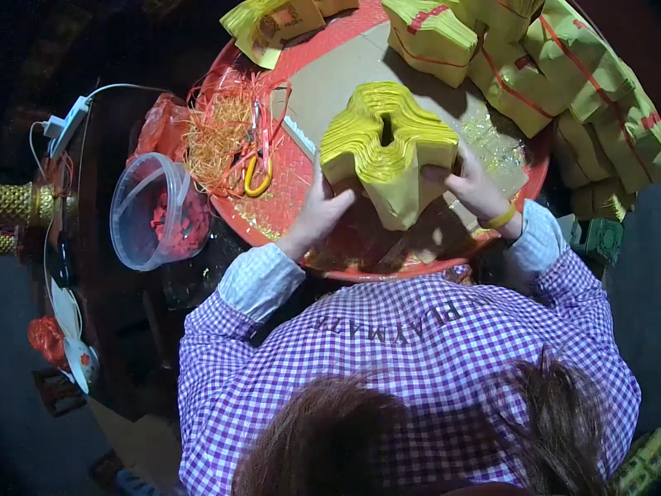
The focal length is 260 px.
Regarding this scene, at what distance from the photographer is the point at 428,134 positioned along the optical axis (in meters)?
0.240

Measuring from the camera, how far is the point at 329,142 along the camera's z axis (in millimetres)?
267

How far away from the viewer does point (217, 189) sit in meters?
0.453

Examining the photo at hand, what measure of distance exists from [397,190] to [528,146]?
346 mm

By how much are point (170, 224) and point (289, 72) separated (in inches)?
15.55

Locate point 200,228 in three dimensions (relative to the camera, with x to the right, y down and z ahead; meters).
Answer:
(-0.275, -0.040, 0.489)

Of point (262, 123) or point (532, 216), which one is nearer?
point (532, 216)

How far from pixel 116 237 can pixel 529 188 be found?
829 millimetres

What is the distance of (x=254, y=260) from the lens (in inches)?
12.93

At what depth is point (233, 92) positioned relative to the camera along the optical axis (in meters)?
0.467

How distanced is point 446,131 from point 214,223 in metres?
0.453

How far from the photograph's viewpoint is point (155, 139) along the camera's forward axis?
0.407 m

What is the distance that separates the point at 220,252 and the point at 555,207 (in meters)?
0.691

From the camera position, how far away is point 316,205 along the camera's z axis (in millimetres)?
302

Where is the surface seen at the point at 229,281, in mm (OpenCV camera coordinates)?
(-140, 46, 331)

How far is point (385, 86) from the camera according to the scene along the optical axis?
10.56 inches

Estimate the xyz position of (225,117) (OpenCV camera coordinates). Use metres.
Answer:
(-0.222, -0.272, 0.450)

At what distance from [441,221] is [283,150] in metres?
0.313

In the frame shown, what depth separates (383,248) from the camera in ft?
1.353
